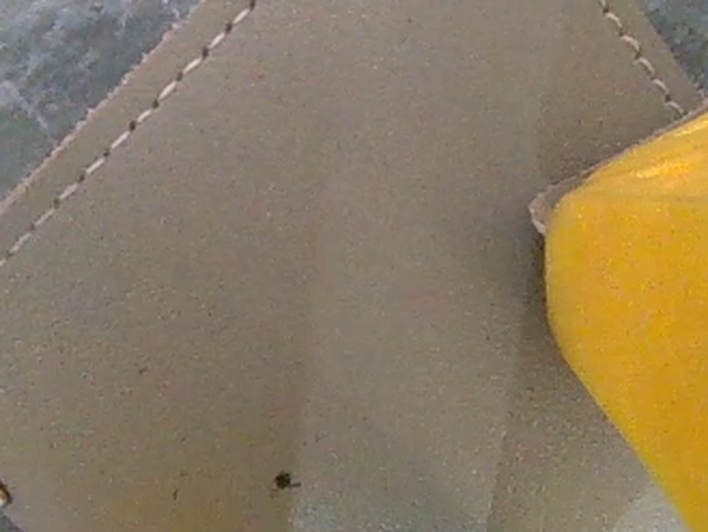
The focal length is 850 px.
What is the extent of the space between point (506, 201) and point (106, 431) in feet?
0.15

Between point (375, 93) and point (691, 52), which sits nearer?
point (375, 93)

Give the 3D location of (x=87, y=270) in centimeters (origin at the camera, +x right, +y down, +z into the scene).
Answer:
(-2.4, 0.0, 7.8)

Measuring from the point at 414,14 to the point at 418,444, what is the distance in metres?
0.04

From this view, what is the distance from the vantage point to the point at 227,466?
85 millimetres

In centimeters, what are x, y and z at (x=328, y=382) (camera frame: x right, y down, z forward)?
(-0.3, 1.2, 8.5)

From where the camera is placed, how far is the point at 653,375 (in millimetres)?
62

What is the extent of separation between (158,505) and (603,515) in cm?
5.0

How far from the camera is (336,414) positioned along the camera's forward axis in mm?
86

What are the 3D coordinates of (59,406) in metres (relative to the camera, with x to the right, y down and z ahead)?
(-0.028, 0.013, 0.080)

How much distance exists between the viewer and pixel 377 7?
0.08 metres

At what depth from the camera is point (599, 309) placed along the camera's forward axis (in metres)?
0.07

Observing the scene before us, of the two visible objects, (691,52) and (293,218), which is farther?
(691,52)

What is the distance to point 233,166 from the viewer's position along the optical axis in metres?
0.08

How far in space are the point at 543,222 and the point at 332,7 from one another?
2.9cm

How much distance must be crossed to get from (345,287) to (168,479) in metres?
0.03

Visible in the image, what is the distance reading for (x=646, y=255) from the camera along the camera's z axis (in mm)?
60

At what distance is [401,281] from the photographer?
0.09 metres

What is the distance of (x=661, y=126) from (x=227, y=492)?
0.192ft

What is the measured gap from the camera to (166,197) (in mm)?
78

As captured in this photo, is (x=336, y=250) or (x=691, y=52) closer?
(x=336, y=250)
